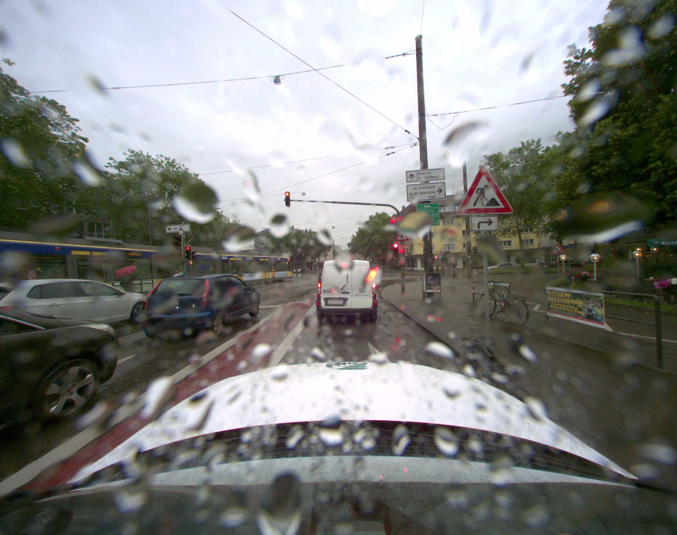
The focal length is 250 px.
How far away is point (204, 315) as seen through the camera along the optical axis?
553 cm

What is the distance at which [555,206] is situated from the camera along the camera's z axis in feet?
69.0

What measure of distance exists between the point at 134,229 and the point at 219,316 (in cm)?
3857

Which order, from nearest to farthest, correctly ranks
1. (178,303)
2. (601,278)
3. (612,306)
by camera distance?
(178,303)
(612,306)
(601,278)

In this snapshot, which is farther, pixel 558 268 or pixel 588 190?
pixel 558 268

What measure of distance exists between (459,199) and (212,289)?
5.40 meters

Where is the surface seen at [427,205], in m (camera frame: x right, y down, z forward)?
(3.83, -2.68, 11.47)

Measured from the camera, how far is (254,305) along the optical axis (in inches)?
324

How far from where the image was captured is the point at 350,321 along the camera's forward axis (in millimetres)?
6834

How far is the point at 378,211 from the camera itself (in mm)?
11981

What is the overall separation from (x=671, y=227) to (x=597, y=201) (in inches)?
357

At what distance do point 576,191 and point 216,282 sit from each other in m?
20.5

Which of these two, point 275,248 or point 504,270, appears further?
point 275,248

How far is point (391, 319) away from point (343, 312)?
1331 mm

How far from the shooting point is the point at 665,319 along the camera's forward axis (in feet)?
26.4

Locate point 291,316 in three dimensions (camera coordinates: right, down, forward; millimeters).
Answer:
(-1640, 1575, 7953)

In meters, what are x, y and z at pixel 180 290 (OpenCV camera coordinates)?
(-3.59, 0.54, 5.60)

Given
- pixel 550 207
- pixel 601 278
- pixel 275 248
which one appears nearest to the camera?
pixel 601 278

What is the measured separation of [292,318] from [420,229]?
24.6ft

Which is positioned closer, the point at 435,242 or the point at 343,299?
the point at 343,299

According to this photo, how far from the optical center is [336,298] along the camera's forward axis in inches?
274

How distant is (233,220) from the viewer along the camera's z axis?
7718 cm

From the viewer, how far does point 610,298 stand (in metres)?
11.5
